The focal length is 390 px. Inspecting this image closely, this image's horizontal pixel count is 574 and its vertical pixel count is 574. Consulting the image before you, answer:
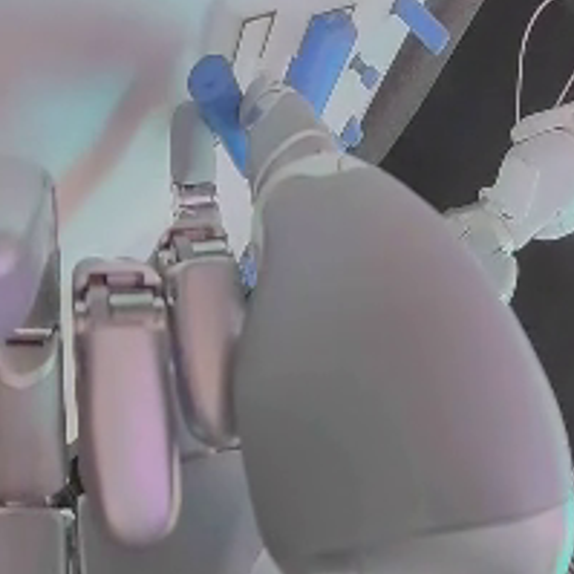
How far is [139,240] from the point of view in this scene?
0.19 meters

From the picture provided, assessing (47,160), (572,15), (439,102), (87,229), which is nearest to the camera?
(47,160)

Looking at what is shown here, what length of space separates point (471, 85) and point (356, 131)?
1.767 feet

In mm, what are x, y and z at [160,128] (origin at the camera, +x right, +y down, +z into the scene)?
(-52, -50, 146)

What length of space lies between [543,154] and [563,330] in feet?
2.79

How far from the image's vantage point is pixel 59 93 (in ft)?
0.31

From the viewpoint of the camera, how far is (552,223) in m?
0.34

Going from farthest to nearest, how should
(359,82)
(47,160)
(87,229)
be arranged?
(359,82) → (87,229) → (47,160)

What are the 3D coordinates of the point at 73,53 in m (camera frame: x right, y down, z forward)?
(-0.060, -0.051, 0.089)

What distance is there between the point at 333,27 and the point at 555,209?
1.010 ft

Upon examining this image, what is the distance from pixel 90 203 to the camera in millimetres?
140

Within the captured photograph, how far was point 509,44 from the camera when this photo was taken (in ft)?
2.06

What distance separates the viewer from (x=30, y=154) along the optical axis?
0.327ft

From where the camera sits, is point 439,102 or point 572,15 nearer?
point 572,15

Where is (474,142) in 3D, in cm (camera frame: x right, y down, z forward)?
(41.7, -24.4, 77.1)

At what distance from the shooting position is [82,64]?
0.10m

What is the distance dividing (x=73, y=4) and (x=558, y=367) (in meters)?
1.28

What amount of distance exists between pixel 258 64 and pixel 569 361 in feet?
3.94

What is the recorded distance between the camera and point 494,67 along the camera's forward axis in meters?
0.67

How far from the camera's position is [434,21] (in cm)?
22.3

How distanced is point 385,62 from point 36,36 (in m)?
0.32
